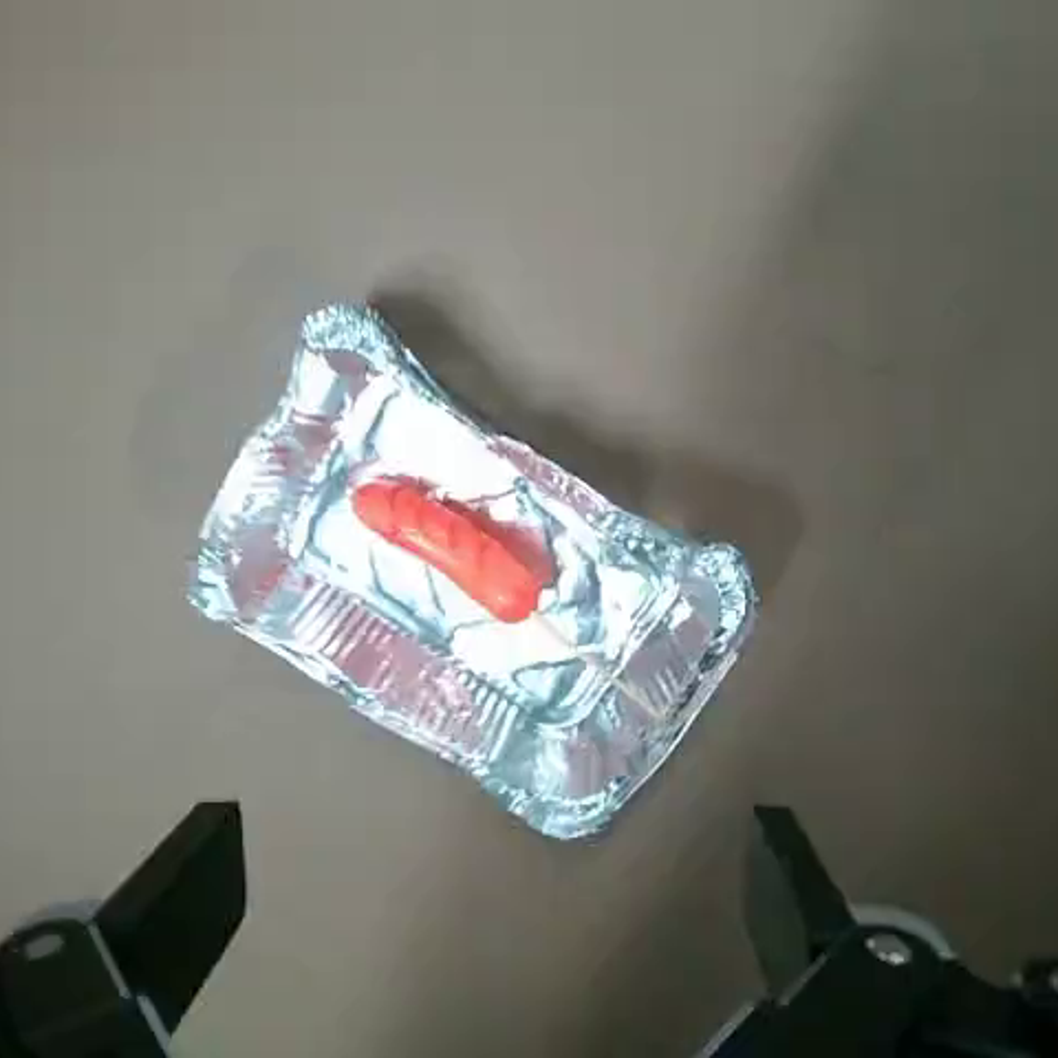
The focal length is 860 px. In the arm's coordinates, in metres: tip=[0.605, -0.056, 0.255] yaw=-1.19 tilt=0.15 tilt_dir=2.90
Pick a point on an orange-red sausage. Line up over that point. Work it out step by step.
Orange-red sausage: at (402, 512)
Going straight down, the gripper lands at: (583, 525)
Offset right in the picture ≈ -0.084 m
Offset up in the picture ≈ 0.003 m
Picture right, in the arm's axes = (cos(yaw), sin(yaw)) = (cos(-1.19), sin(-1.19)) = (0.372, -0.928)
Picture up, in the arm's axes = (-sin(yaw), cos(yaw)) = (0.928, 0.372)
Move = offset right × picture right + offset up × picture up = -0.084 × (0.372, -0.928) + 0.003 × (0.928, 0.372) = (-0.028, 0.079) m
Target = tip + move = (0.605, -0.056) + (-0.028, 0.079) = (0.577, 0.023) m
Length of the move = √((-0.028)² + 0.079²) = 0.084 m
Lined up before the move (within 0.02 m)? 0.084 ≥ 0.02, so no
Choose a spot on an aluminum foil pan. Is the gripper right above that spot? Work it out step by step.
Aluminum foil pan: at (558, 706)
Going straight down, the gripper lands at: (583, 525)
Offset right in the picture ≈ -0.012 m
Offset up in the picture ≈ -0.089 m
Picture right, in the arm's axes = (cos(yaw), sin(yaw)) = (cos(-1.19), sin(-1.19)) = (0.372, -0.928)
Picture up, in the arm's axes = (-sin(yaw), cos(yaw)) = (0.928, 0.372)
Move = offset right × picture right + offset up × picture up = -0.012 × (0.372, -0.928) + (-0.089) × (0.928, 0.372) = (-0.087, -0.022) m
Target = tip + move = (0.605, -0.056) + (-0.087, -0.022) = (0.518, -0.078) m
Length of the move = √((-0.087)² + (-0.022)²) = 0.090 m
Lined up (within 0.02 m)? 0.090 ≥ 0.02, so no
